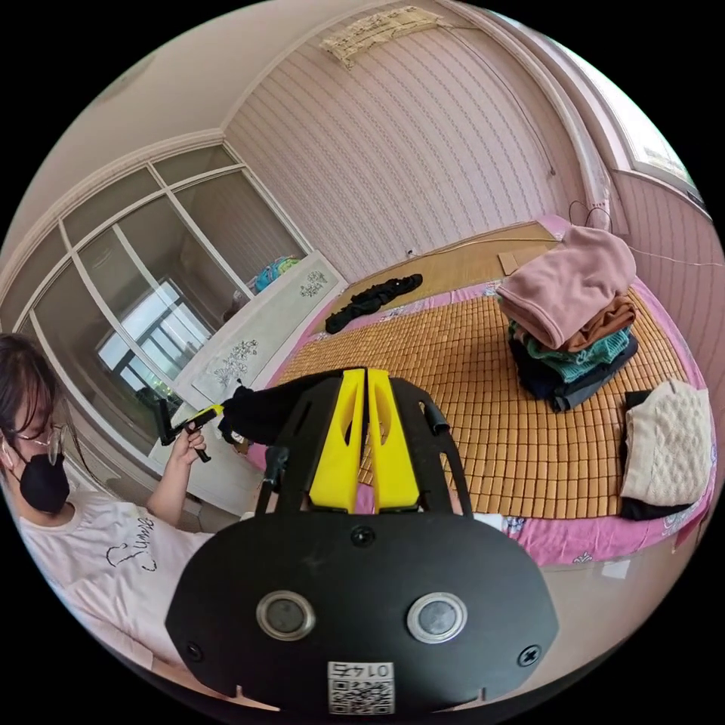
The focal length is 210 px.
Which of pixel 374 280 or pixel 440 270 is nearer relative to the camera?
pixel 440 270

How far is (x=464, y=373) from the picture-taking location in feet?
2.16

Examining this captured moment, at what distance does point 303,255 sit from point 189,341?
5.118ft

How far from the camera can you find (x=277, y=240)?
2000 millimetres

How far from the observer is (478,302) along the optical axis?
33.86 inches

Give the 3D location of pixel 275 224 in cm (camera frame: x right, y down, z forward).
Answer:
(-99.3, -162.6, 194.4)

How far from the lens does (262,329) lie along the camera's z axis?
163.6cm

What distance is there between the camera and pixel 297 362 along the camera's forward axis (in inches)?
61.50

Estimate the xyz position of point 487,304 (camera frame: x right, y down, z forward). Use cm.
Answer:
(54.5, -28.5, 81.6)

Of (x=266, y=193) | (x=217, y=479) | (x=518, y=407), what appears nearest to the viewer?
(x=518, y=407)

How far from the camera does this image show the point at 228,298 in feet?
5.01

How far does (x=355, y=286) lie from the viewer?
2140 millimetres

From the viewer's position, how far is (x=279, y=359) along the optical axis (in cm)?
171.2

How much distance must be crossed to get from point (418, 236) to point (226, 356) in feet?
6.37

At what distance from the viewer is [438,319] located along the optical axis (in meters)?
0.95

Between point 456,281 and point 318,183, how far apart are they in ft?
5.47

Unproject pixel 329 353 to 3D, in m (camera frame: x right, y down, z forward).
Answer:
(-0.218, -0.106, 1.346)

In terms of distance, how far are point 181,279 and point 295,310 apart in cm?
105.3

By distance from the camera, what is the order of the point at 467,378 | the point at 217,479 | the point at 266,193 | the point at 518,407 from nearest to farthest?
the point at 518,407 < the point at 467,378 < the point at 217,479 < the point at 266,193

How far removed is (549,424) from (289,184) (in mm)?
2667

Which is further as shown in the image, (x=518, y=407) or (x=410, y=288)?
(x=410, y=288)

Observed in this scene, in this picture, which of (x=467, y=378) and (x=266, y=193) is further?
(x=266, y=193)

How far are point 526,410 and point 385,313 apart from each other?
1.03 m
